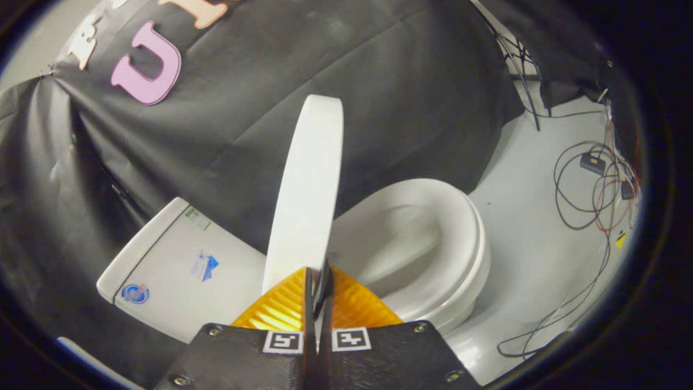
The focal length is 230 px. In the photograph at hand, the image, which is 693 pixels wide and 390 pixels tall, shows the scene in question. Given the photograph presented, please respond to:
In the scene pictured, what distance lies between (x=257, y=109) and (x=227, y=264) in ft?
1.673

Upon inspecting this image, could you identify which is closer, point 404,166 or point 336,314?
point 336,314

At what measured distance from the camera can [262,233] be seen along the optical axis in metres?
0.877

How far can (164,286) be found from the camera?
0.273 metres

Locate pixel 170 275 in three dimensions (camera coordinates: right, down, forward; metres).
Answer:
(-0.314, 0.178, 0.302)

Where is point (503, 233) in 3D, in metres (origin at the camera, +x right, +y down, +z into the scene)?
(0.449, 0.130, 0.527)

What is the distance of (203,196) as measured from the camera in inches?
29.86

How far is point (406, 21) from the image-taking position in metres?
0.467

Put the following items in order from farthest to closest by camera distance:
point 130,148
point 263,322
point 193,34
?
1. point 130,148
2. point 193,34
3. point 263,322

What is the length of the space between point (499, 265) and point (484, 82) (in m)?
0.671

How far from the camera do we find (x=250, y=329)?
0.069 meters

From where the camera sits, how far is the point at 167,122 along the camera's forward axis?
58.4 centimetres

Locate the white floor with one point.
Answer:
(533, 250)

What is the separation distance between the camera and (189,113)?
0.582m

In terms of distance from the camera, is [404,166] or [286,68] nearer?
[286,68]

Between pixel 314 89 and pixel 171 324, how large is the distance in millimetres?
731

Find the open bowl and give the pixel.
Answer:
(395,250)

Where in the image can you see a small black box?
(592, 164)

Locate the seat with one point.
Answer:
(464, 250)

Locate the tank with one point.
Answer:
(173,265)

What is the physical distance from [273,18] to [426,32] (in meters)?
0.464

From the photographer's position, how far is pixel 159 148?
0.630m
